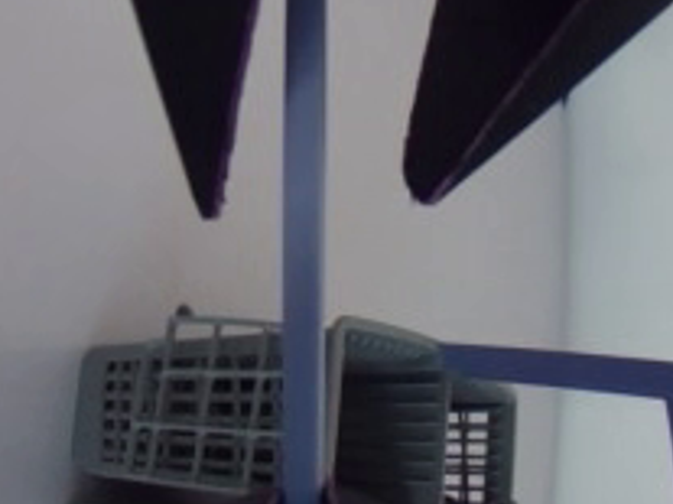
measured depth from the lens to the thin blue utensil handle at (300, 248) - 9.8cm
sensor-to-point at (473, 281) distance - 59.7cm
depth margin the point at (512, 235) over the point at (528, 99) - 58.2cm
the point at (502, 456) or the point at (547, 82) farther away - the point at (502, 456)
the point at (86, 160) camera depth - 28.3cm
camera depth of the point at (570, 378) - 23.4cm
